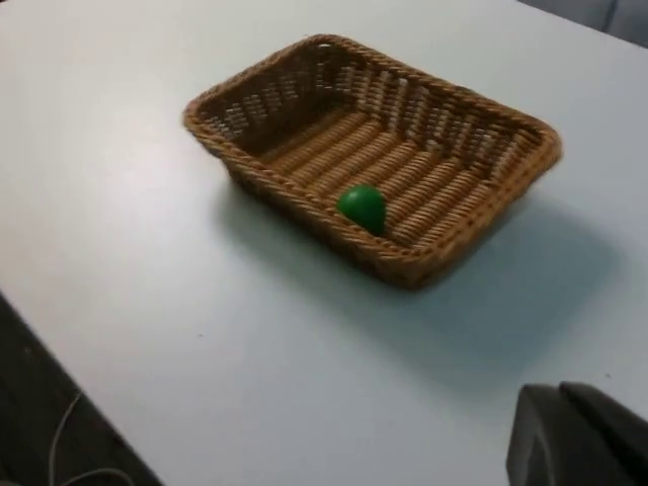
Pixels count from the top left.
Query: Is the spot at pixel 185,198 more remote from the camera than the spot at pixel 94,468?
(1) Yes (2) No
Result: 2
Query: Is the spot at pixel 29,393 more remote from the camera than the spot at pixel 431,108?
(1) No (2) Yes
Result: 2
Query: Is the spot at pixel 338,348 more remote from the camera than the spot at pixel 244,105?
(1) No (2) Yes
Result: 1
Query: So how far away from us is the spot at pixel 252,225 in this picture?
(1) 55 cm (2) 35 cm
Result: 1
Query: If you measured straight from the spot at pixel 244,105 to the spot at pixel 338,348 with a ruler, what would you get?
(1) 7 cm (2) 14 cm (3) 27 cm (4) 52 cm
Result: 3
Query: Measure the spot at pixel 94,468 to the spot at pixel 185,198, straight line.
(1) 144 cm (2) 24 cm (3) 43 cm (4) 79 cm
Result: 4
